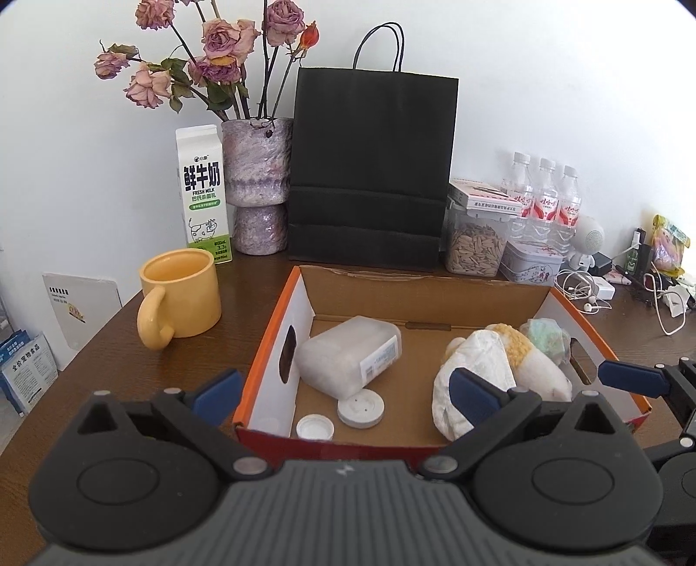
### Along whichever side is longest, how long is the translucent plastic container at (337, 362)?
10.1 centimetres

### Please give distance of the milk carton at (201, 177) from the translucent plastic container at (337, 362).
36.7 centimetres

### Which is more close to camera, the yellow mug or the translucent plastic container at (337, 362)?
The translucent plastic container

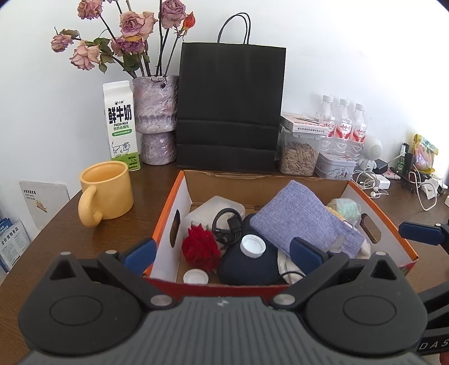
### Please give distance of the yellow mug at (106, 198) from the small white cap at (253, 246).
24.9 centimetres

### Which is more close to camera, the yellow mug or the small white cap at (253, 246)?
The small white cap

